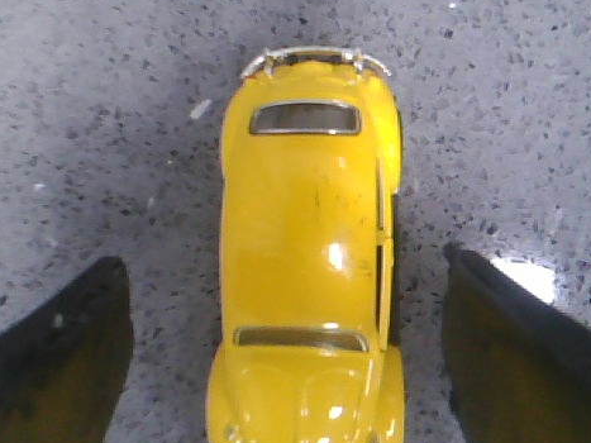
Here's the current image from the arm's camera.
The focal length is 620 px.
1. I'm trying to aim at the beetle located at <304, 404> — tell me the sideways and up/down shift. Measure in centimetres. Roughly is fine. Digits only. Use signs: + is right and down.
0, 2
